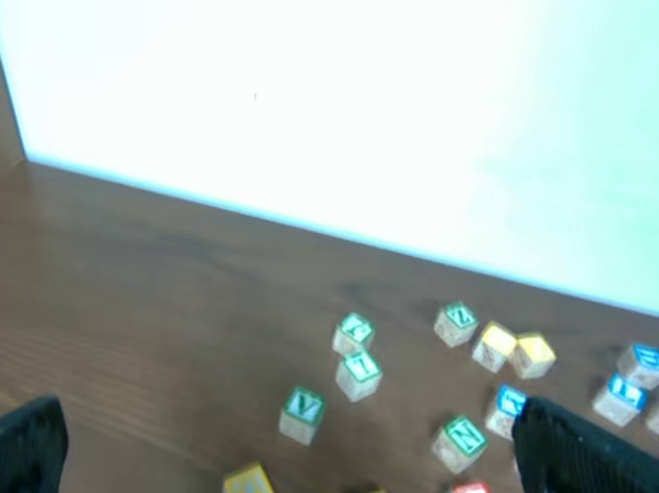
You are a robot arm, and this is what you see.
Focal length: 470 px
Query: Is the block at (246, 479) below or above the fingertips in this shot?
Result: below
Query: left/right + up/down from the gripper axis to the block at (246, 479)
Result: left by 1.2 inches and down by 8.9 inches
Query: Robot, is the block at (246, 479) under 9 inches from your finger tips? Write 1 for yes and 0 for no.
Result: 0
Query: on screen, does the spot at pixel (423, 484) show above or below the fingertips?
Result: below
